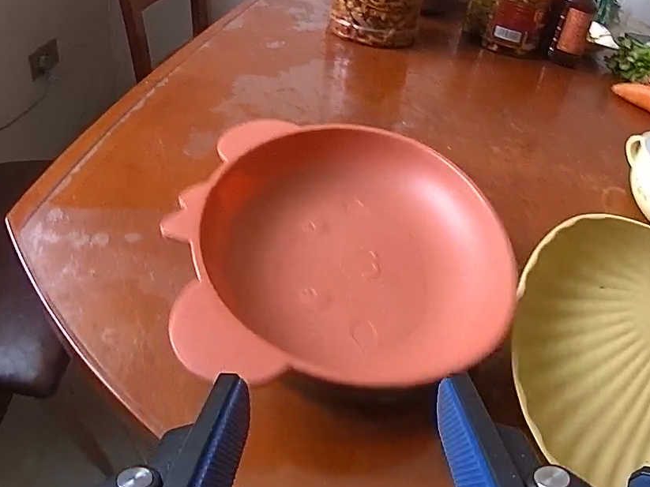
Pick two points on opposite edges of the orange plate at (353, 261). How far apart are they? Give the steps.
True size ≈ 13.5 cm
Opposite edges: (189, 249), (515, 261)
Apparent size = √((515 - 189)² + (261 - 249)²) = 326 px
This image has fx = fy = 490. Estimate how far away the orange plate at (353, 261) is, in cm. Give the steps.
Depth = focal length · true size / apparent size = 490 · 13.5 / 326 = 20.3 cm
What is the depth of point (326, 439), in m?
0.179
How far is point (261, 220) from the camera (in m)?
0.226
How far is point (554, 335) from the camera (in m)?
0.200
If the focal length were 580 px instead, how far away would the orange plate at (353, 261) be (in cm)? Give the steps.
Depth = focal length · true size / apparent size = 580 · 13.5 / 326 = 24.0 cm
